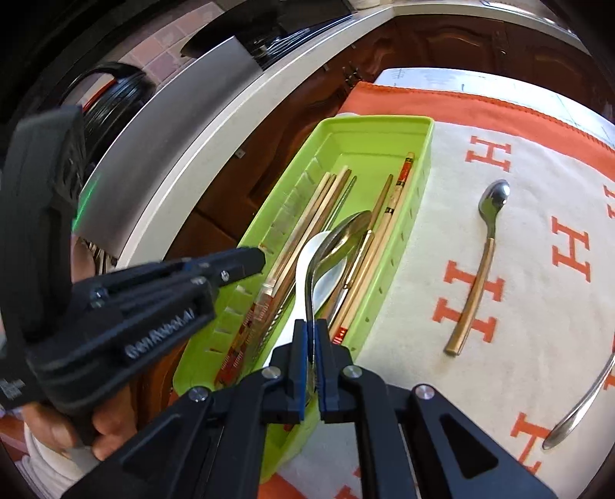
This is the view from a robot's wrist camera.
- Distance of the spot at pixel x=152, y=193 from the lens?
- Measured from the camera, the spot at pixel x=152, y=193 is 0.241 m away.
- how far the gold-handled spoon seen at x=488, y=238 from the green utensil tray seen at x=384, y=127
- The distance of the gold-handled spoon seen at x=488, y=238 from the green utensil tray seen at x=384, y=127 is about 0.135 m.
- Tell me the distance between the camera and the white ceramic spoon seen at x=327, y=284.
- The white ceramic spoon seen at x=327, y=284 sits 0.171 m from the camera.
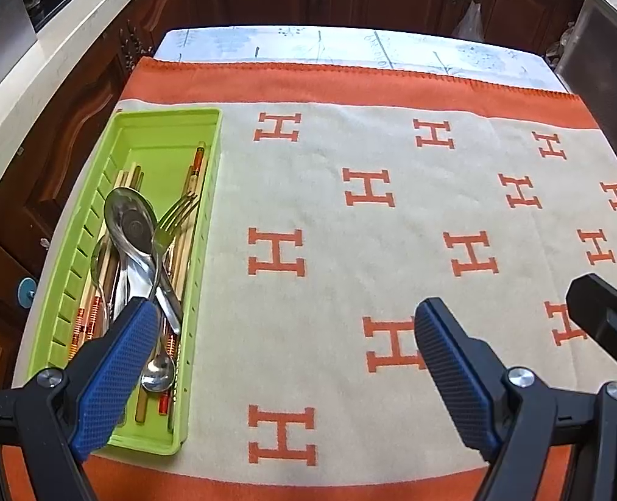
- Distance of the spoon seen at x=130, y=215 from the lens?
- Measured from the camera, the spoon seen at x=130, y=215 is 0.275 m away.
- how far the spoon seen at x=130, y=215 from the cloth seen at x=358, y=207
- The distance of the spoon seen at x=130, y=215 from the cloth seen at x=358, y=207 is about 0.199 m.
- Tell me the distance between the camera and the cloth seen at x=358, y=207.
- The cloth seen at x=358, y=207 sits 0.340 m from the camera.
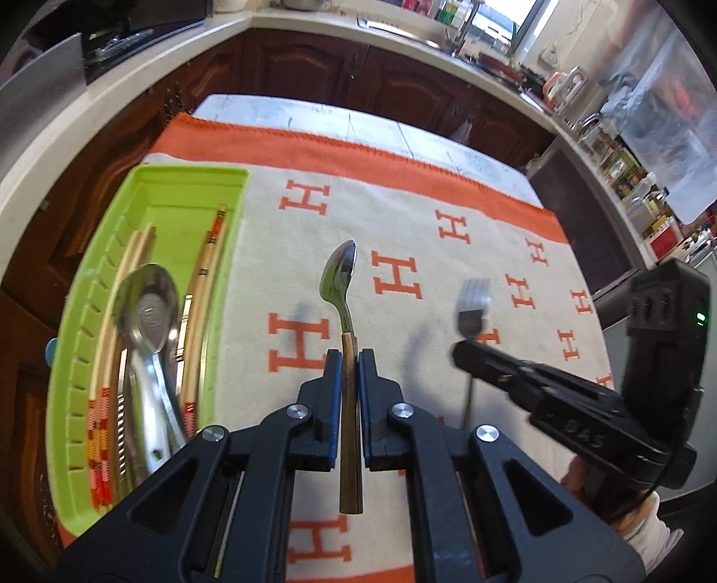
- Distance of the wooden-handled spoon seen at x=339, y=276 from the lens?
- Measured from the camera, the wooden-handled spoon seen at x=339, y=276 is 0.148 m away.
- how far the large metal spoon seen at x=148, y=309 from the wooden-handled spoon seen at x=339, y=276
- The distance of the large metal spoon seen at x=148, y=309 from the wooden-handled spoon seen at x=339, y=276 is about 0.130 m.
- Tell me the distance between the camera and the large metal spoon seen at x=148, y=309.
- The large metal spoon seen at x=148, y=309 sits 0.147 m from the camera.
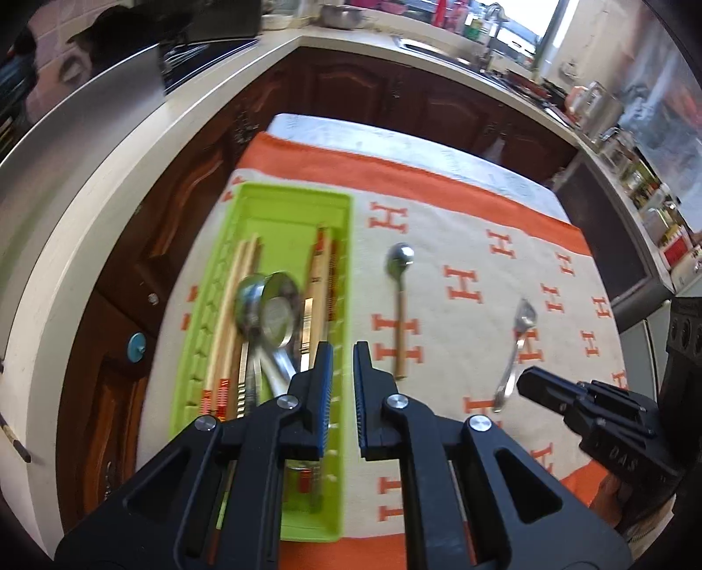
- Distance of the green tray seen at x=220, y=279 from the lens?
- Measured from the camera, the green tray seen at x=220, y=279 is 0.218 m away.
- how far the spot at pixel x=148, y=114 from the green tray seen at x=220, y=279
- The distance of the spot at pixel x=148, y=114 from the green tray seen at x=220, y=279 is about 0.240 m.
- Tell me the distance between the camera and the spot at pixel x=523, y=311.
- The spot at pixel x=523, y=311 sits 0.289 m from the camera.
